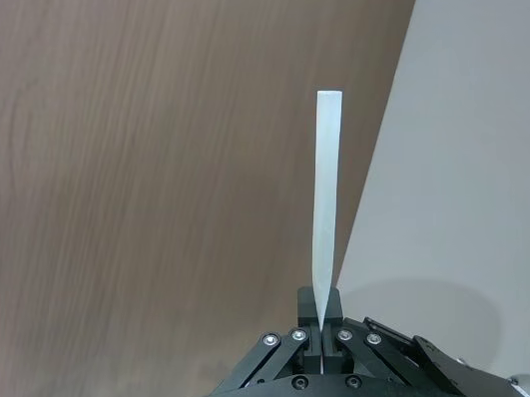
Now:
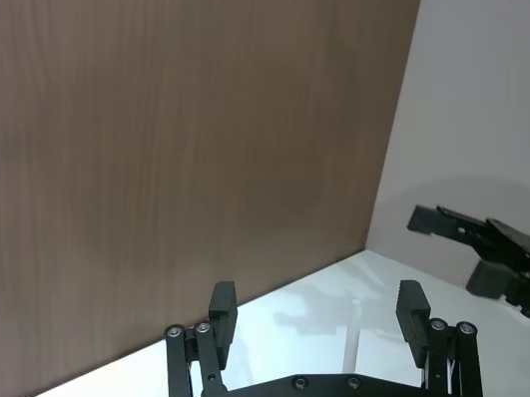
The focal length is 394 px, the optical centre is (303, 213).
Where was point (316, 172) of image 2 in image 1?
[278, 270]
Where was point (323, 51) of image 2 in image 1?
[293, 159]
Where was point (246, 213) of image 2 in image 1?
[202, 315]
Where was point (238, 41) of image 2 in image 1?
[212, 152]
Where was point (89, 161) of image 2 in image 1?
[42, 270]
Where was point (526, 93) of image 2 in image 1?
[476, 207]
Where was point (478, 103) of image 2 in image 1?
[433, 211]
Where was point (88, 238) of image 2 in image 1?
[26, 352]
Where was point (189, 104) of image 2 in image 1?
[157, 211]
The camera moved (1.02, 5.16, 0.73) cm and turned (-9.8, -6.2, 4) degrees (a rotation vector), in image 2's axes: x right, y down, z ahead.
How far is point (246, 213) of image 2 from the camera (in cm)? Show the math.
Match in image 1: (202, 315)
Lens distortion: small
With the camera's turn undone = (202, 315) rotated by (9.8, 6.2, -4) degrees = (253, 249)
Parallax in y = 249 − 213 = 36 px
Pixels from centre = 249 − 213 = 36 px
Depth = (focal length × move down − pixels from centre × move ahead) ÷ parallax = (394 × 5.16 − 36 × 0.73) ÷ 36 = (2033.04 − 26.28) ÷ 36 = 2006.76 ÷ 36 = 55.7 cm
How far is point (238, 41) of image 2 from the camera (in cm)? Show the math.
Match in image 1: (212, 152)
Lens distortion: small
With the camera's turn undone = (212, 152) rotated by (9.8, 6.2, -4) degrees = (247, 88)
Parallax in y = 88 − 41 = 47 px
Pixels from centre = 88 − 213 = -125 px
Depth = (focal length × move down − pixels from centre × move ahead) ÷ parallax = (394 × 5.16 − (-125) × 0.73) ÷ 47 = (2033.04 − (-91.25)) ÷ 47 = 2124.29 ÷ 47 = 45.2 cm
